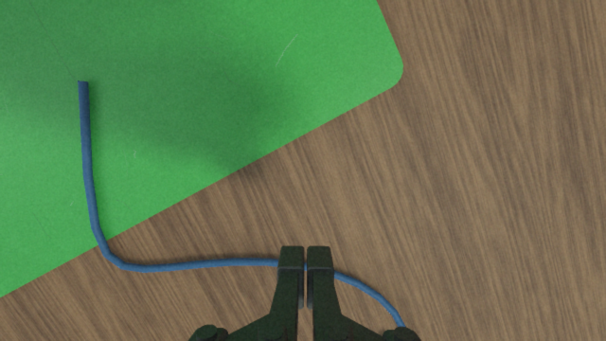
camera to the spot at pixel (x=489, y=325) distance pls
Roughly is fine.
I'd say 202 mm.
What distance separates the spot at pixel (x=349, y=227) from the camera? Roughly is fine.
The depth is 185 mm.
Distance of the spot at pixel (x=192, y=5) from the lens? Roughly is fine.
That's 153 mm.
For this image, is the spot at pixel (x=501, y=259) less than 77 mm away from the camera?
Nope.
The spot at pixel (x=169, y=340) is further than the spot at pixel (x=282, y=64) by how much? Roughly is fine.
By about 50 mm.
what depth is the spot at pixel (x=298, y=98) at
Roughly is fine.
I'd estimate 164 mm.
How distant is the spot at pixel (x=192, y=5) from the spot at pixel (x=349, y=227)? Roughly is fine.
They're about 154 mm apart.
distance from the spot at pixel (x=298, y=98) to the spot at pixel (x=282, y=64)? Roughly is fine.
Best guess: 20 mm.
